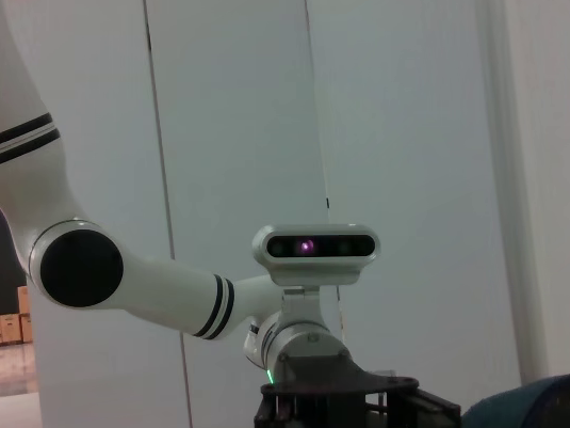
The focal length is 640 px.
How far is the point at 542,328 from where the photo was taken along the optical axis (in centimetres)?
136.4

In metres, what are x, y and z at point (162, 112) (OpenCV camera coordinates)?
(-0.308, -0.255, 1.628)

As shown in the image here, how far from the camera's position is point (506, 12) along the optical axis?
4.378ft

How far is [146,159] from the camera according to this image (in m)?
1.638

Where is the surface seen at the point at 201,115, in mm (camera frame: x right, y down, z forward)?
(-208, -245, 1615)

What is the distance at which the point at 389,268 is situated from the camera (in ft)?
4.920

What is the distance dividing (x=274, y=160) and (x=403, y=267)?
404 millimetres

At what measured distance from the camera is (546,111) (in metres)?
1.177

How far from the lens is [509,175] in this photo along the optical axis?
56.70 inches

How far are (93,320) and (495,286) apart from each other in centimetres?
99.3

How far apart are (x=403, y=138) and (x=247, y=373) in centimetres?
70.0

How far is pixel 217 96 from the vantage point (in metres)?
1.607

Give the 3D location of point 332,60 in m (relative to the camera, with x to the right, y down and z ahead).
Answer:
(0.114, -0.363, 1.534)

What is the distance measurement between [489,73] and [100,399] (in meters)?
1.237

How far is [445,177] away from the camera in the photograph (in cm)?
146.6

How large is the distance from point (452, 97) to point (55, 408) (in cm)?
124.6

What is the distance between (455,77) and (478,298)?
0.498 meters

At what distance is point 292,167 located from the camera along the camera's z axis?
1.572 metres
